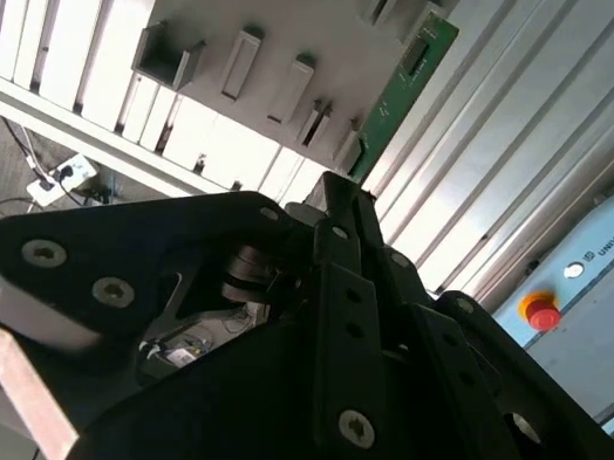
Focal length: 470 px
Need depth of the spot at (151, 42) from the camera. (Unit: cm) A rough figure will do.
The camera is 36cm from the spot at (151, 42).
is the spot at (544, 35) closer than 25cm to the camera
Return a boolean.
False
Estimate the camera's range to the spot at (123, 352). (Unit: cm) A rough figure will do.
Maybe 7cm.
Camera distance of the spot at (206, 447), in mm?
The spot at (206, 447) sits about 61mm away.
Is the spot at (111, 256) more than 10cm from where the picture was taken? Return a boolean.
False
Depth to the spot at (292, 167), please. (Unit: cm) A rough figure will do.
Close to 44cm.
